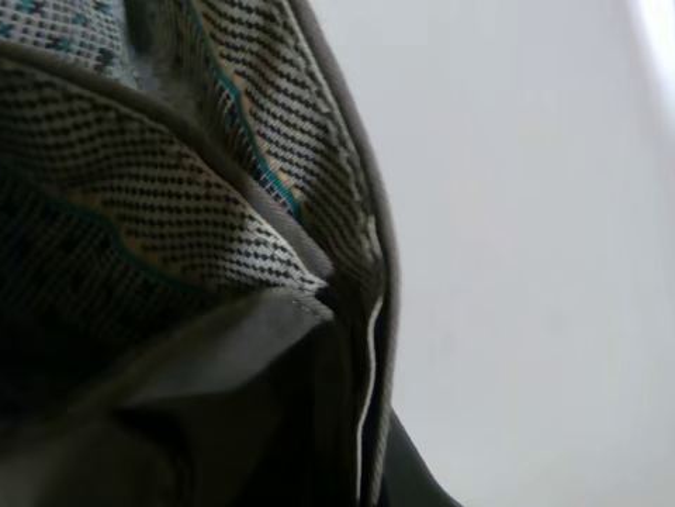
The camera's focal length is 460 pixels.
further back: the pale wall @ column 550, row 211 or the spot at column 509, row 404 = The spot at column 509, row 404
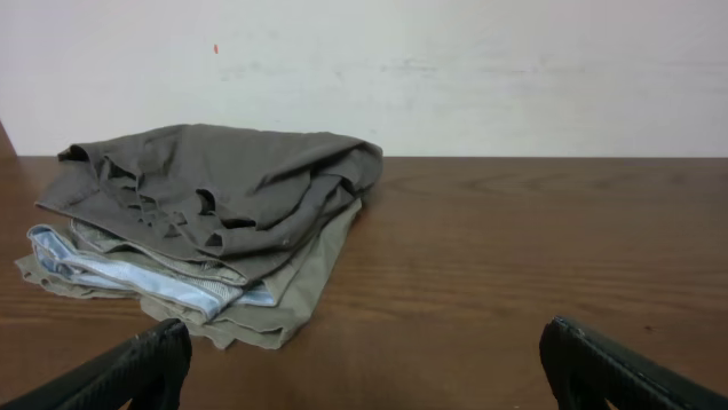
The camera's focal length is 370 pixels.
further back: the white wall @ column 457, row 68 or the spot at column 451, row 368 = The white wall @ column 457, row 68
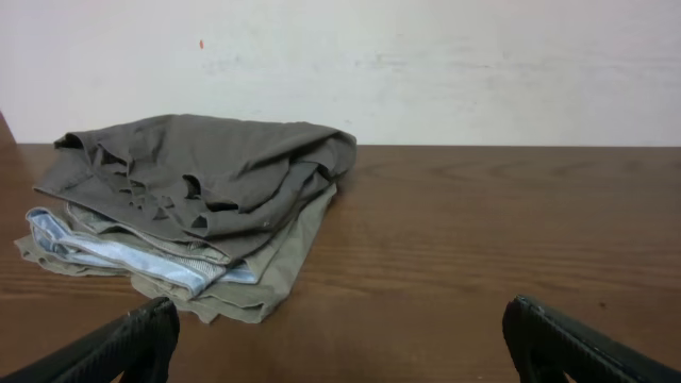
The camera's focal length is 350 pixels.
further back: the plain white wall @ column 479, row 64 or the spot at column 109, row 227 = The plain white wall @ column 479, row 64
